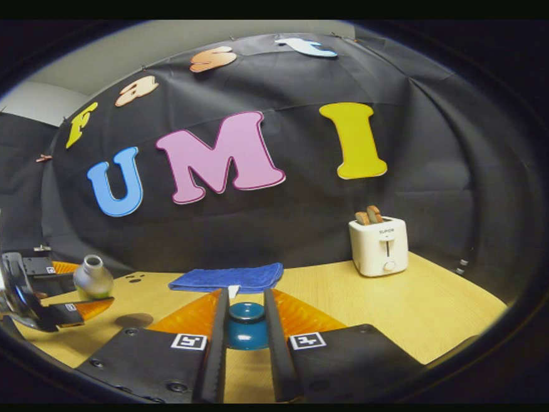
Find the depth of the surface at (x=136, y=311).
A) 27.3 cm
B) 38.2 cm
B
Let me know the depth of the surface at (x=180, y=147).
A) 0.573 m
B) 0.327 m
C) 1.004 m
A
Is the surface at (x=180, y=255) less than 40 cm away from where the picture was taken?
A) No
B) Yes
A
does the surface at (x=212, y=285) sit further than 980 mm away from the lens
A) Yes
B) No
B
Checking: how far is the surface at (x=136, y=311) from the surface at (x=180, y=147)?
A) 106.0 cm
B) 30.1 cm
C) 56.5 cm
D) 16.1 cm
C
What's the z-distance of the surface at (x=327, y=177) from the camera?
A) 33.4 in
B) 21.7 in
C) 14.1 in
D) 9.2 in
B
